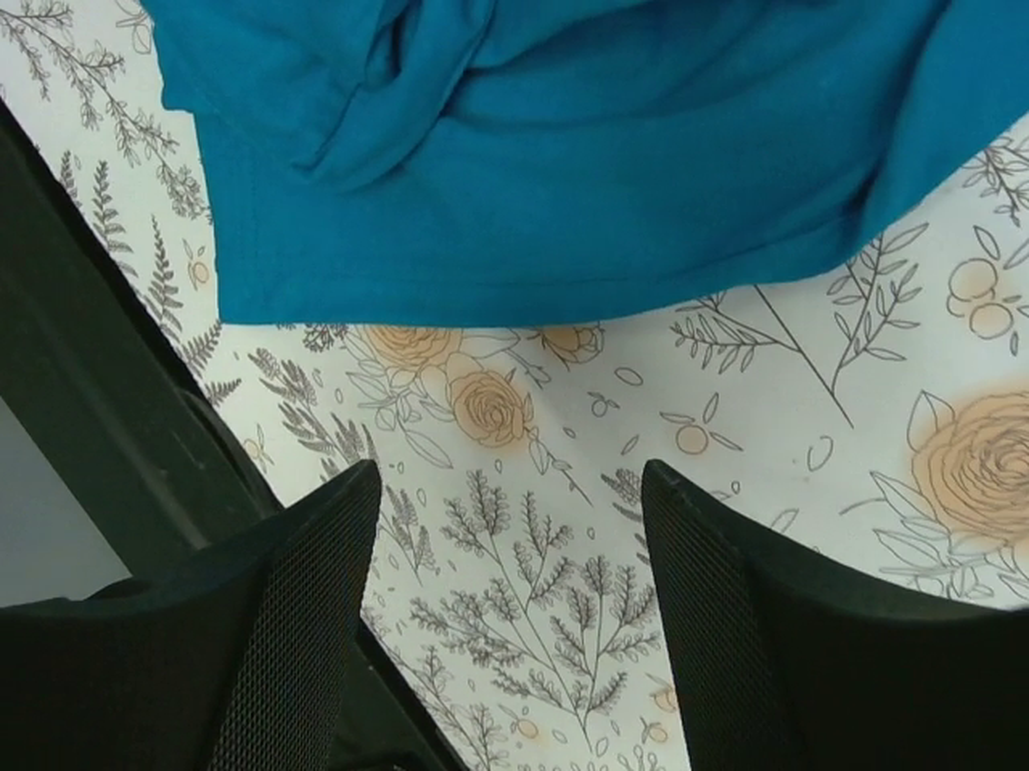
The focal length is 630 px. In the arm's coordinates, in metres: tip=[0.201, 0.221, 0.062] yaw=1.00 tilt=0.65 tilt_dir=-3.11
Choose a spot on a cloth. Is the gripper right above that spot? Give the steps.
Cloth: at (423, 161)
Going straight down, the gripper lands at: (576, 403)
Error right in the image: about -0.045 m
Error up in the image: about 0.070 m
Image right, in the arm's axes = (cos(yaw), sin(yaw)) = (cos(1.00), sin(1.00)) = (0.540, 0.841)
Image up, in the arm's axes = (-sin(yaw), cos(yaw)) = (-0.841, 0.540)
Move = error right * image right + error up * image up = -0.045 * (0.540, 0.841) + 0.070 * (-0.841, 0.540) = (-0.083, 0.000) m
Target = tip + move = (0.201, 0.221) + (-0.083, 0.000) = (0.118, 0.221) m
Distance to move = sqrt((-0.083)^2 + 0.000^2) = 0.083 m
Lined up (within 0.02 m)? 0.083 >= 0.02, so no
